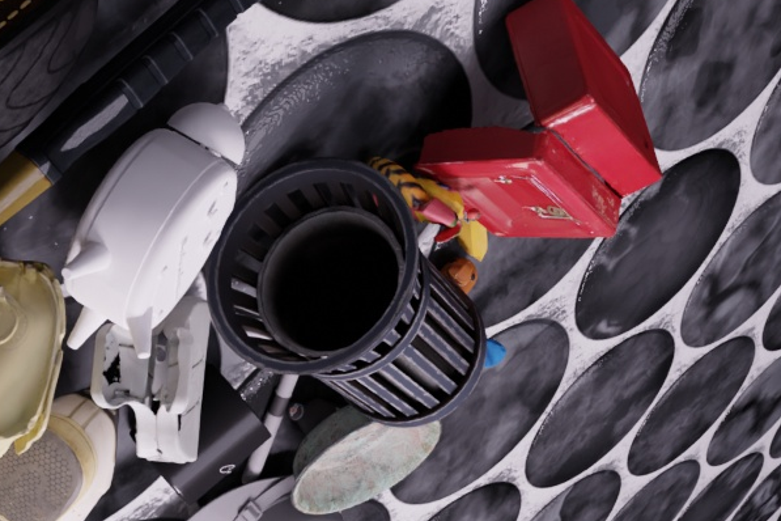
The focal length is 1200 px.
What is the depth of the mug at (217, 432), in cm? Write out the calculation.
Edge pixels: (241, 395), (173, 489)
True size across the view ≈ 9.6 cm
Apparent size = √((241 - 173)² + (489 - 395)²) = 116 px
Distance from the camera = focal length · true size / apparent size = 1200 · 9.6 / 116 = 99.3 cm
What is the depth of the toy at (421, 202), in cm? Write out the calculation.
Edge pixels: (371, 159), (487, 248)
True size across the view ≈ 11.8 cm
Apparent size = √((487 - 371)² + (248 - 159)²) = 146 px
Distance from the camera = focal length · true size / apparent size = 1200 · 11.8 / 146 = 97.0 cm
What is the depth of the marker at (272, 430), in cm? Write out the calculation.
Edge pixels: (290, 374), (249, 482)
True size across the view ≈ 10.6 cm
Apparent size = √((290 - 249)² + (482 - 374)²) = 116 px
Distance from the camera = focal length · true size / apparent size = 1200 · 10.6 / 116 = 109.7 cm
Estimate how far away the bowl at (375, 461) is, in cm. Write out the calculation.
Edge pixels: (295, 454), (430, 454)
True size across the view ≈ 12.5 cm
Apparent size = 430 - 295 = 135 px
Distance from the camera = focal length · true size / apparent size = 1200 · 12.5 / 135 = 111.1 cm
